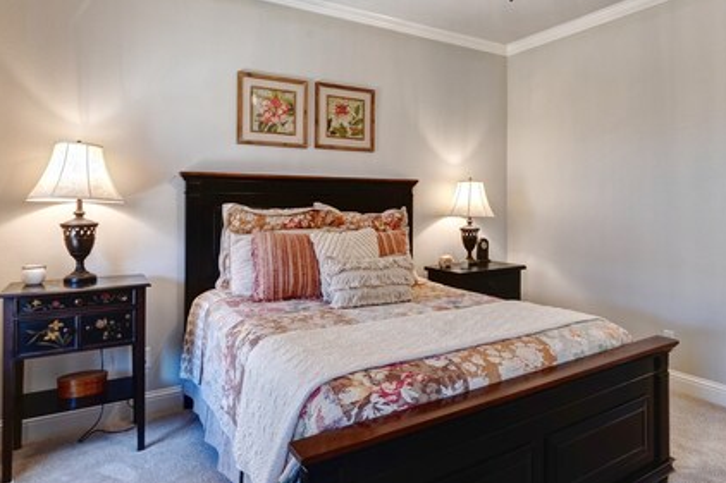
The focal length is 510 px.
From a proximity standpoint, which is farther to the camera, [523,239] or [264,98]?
[523,239]

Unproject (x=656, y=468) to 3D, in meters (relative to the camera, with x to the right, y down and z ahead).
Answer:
(1.31, 1.01, 2.17)

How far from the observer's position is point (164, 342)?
3.40 m

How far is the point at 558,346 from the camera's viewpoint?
6.55 ft

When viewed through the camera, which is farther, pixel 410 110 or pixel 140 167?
pixel 410 110

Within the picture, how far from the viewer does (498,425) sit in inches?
67.8

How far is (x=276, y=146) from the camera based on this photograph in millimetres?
3668

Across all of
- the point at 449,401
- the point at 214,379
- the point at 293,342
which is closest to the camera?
the point at 449,401

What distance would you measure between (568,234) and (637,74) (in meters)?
1.34

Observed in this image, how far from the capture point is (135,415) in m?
3.02

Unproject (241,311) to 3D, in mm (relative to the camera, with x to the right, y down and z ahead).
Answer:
(-572, 338, 2623)

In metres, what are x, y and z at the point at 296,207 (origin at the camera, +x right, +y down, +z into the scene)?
(-0.44, -0.24, 3.63)

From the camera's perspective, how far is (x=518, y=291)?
411cm

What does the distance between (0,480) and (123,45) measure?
2345 millimetres

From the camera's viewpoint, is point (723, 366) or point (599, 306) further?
point (599, 306)

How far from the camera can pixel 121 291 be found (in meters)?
2.83

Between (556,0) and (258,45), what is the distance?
213 cm

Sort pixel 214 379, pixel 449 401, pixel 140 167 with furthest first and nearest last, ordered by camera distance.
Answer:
pixel 140 167 → pixel 214 379 → pixel 449 401

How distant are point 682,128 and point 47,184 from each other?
148 inches

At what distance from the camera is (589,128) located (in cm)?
378

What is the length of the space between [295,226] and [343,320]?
1.11 m

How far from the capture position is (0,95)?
2986 millimetres

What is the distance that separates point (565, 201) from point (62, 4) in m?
3.63
